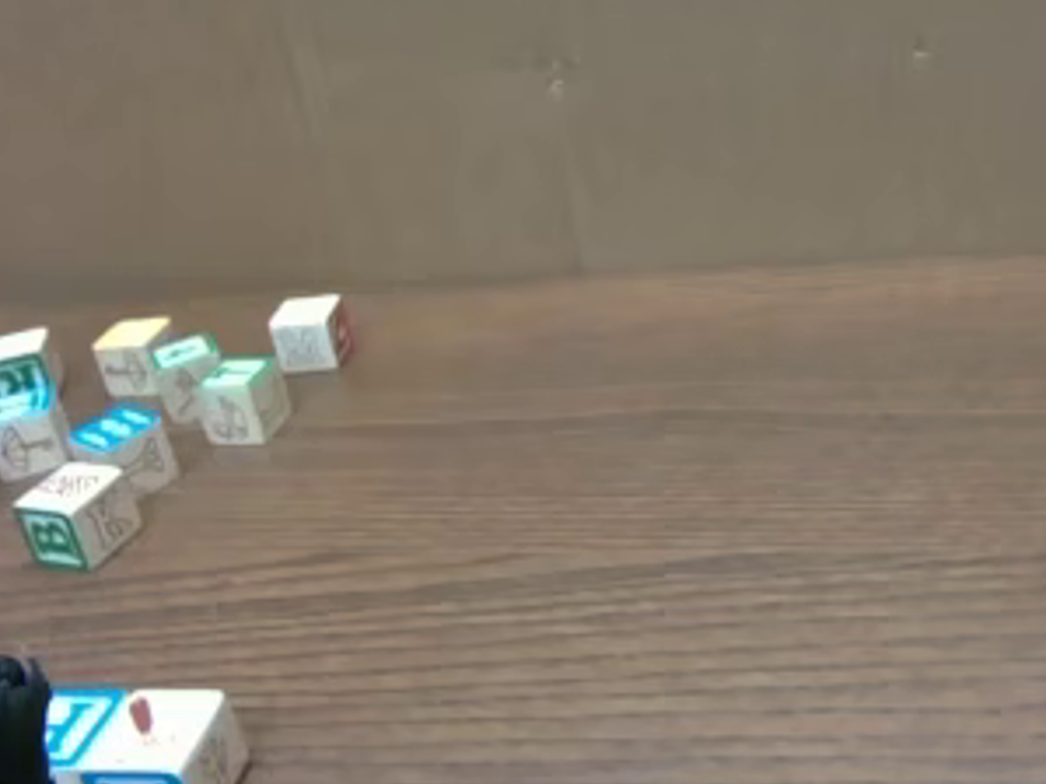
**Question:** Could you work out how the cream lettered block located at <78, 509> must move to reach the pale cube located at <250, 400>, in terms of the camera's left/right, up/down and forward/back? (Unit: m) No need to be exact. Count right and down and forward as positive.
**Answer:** [+0.04, -0.04, +0.08]

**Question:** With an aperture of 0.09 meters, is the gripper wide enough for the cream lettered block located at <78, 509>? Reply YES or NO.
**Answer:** YES

